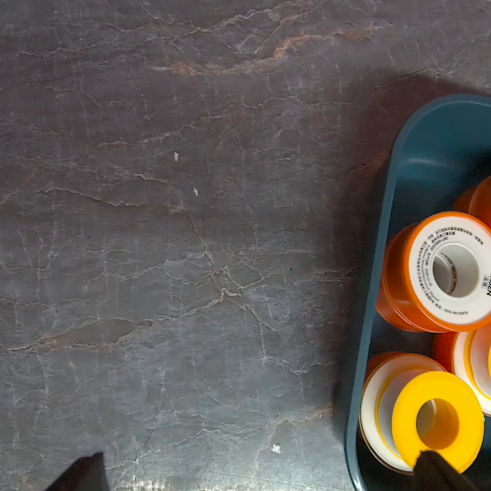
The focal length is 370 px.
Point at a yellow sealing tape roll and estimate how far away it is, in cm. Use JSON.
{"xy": [444, 430], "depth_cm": 22.9}
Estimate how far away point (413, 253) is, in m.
0.230
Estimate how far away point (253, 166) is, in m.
0.282
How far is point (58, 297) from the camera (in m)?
0.262
